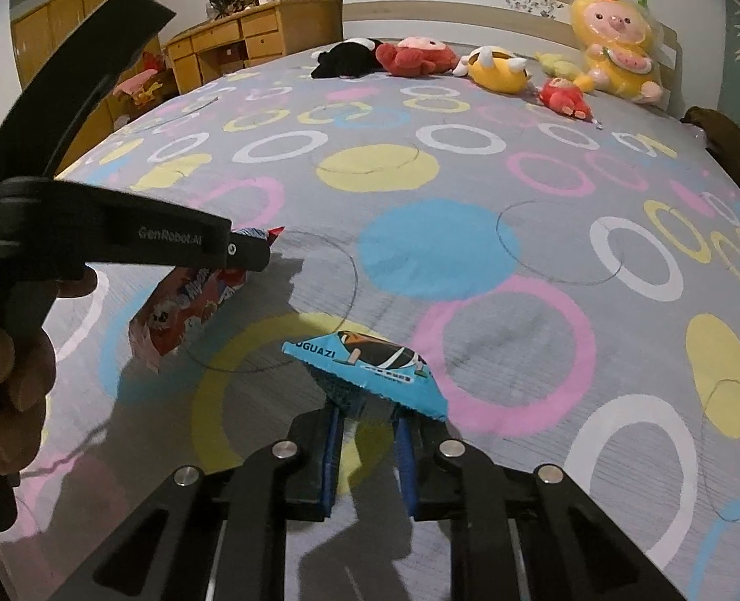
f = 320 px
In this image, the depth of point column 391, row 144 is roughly 32 cm.
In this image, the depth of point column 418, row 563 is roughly 9 cm.
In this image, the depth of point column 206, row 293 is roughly 14 cm.
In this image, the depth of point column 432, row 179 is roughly 26 cm.
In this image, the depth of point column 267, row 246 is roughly 17 cm.
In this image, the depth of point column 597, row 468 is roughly 11 cm.
